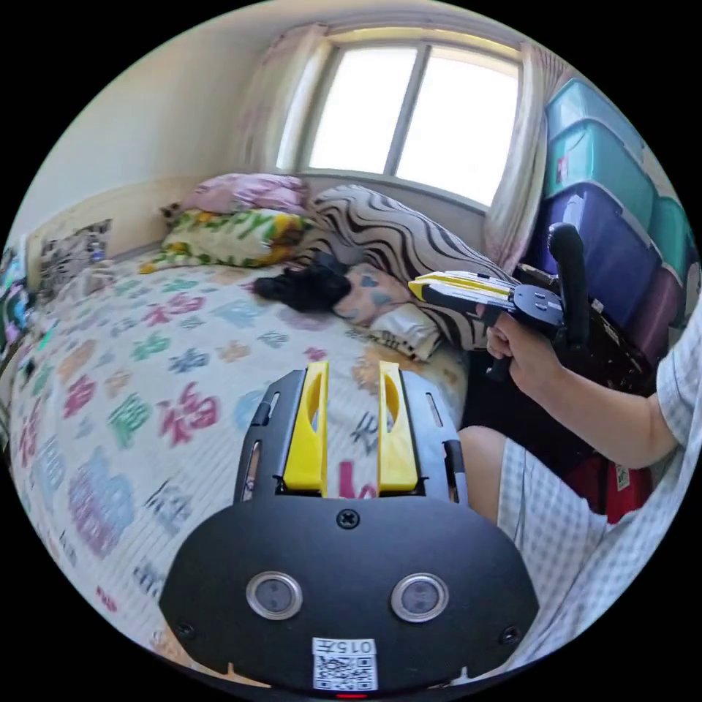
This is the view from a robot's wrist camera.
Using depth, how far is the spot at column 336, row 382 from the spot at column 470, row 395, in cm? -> around 44.2 cm
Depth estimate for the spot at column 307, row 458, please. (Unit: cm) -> around 6.8 cm
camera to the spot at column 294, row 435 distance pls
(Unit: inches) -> around 3.0 in
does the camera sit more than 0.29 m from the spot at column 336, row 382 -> yes
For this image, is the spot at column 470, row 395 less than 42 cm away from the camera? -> no
